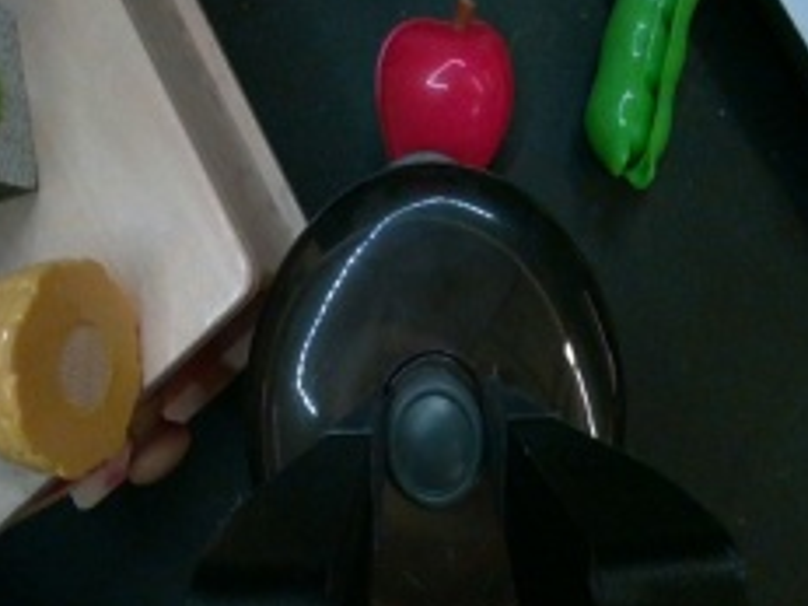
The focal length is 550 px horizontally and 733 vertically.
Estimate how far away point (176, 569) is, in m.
0.271
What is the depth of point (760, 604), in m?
0.248
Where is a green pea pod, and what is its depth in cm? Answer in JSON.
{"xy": [648, 29], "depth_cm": 20.5}
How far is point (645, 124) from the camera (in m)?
0.207
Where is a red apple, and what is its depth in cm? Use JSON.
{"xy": [449, 85], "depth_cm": 19.8}
